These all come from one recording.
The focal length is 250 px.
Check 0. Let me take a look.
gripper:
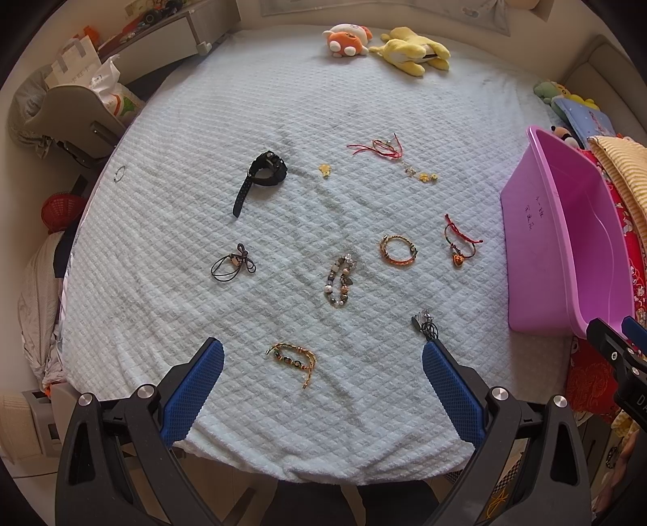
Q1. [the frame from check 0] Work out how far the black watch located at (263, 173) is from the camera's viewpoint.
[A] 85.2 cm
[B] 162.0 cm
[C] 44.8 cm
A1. [C]

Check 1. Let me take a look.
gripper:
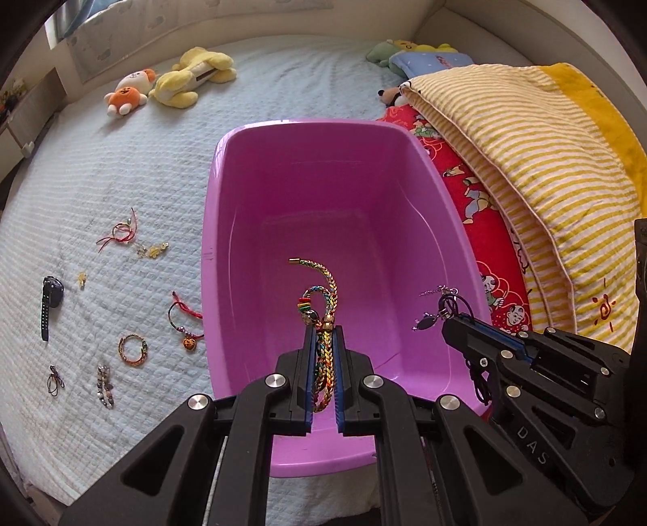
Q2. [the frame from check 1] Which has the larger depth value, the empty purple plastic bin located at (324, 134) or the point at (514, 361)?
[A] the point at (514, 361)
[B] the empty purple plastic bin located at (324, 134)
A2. [B]

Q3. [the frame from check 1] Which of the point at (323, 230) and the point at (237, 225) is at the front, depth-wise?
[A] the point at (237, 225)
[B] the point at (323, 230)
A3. [A]

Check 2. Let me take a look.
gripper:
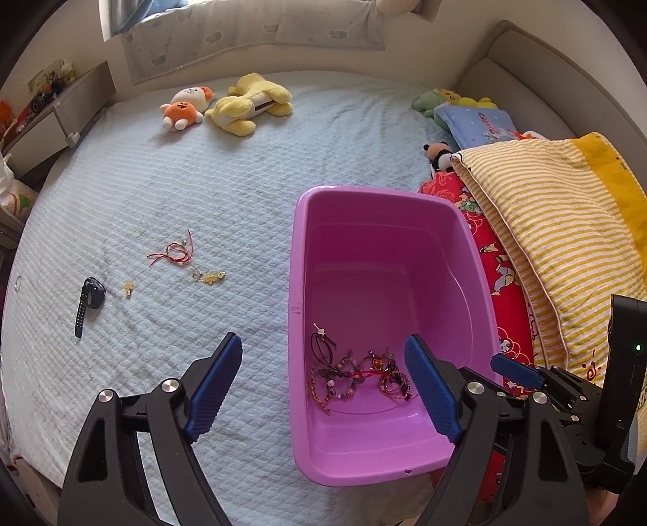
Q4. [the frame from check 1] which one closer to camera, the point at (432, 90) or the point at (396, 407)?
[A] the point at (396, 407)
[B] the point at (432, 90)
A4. [A]

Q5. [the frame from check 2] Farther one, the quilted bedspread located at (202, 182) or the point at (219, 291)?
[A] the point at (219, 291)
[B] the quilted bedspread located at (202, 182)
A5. [B]

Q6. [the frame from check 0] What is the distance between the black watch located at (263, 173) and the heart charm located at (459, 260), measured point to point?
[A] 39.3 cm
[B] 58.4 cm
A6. [A]

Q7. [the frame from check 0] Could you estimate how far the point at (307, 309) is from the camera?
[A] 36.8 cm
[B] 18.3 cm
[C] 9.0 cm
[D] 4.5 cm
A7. [A]

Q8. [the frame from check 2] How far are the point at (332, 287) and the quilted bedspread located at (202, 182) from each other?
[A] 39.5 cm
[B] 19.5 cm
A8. [A]

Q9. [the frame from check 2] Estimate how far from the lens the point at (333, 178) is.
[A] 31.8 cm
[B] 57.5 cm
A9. [B]

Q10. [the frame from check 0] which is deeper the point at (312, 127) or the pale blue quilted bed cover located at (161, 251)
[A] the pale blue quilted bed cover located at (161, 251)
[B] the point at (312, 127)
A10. [B]

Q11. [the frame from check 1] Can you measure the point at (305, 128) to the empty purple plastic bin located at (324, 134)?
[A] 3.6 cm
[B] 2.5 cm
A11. [B]

